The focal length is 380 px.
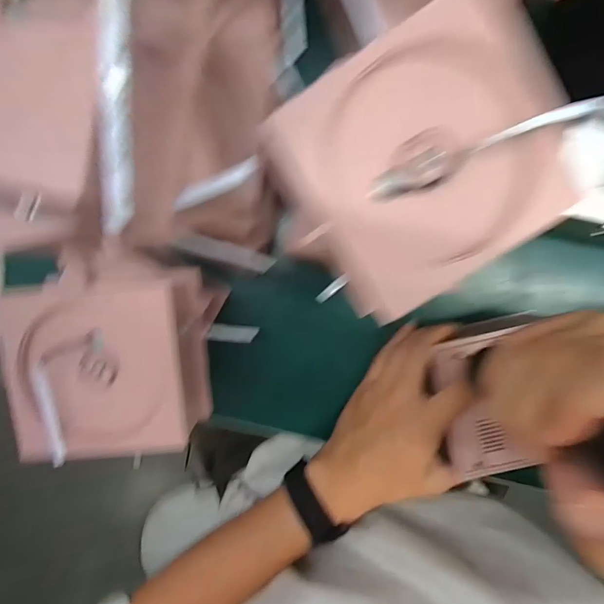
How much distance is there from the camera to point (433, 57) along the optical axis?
0.544ft

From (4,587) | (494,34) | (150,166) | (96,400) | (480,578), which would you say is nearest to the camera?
(150,166)

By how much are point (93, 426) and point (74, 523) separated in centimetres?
105.2

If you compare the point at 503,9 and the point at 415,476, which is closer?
the point at 503,9

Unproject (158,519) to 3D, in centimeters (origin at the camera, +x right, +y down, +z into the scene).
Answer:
(-39.4, 59.9, 102.5)

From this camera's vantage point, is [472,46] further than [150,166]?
Yes

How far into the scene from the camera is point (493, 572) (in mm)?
282

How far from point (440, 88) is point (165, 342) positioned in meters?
0.197

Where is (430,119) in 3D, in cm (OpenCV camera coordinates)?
(5.7, -8.1, 17.2)

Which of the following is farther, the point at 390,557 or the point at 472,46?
the point at 390,557

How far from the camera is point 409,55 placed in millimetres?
165

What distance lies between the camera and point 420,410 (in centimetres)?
29.2

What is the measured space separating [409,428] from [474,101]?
220 millimetres

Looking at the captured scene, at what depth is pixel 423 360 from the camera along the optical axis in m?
0.296

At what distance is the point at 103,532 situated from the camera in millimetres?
1074

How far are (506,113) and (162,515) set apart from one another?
119.3 cm

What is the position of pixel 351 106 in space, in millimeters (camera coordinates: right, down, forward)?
(21, -83, 165)

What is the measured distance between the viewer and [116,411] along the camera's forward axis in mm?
233

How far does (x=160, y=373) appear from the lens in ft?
0.773

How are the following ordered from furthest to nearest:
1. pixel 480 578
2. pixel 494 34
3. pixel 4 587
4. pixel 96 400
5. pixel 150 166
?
pixel 4 587 > pixel 480 578 > pixel 96 400 > pixel 494 34 > pixel 150 166

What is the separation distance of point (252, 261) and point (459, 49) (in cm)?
14.2

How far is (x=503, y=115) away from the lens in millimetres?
169

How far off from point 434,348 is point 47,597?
4.146 feet
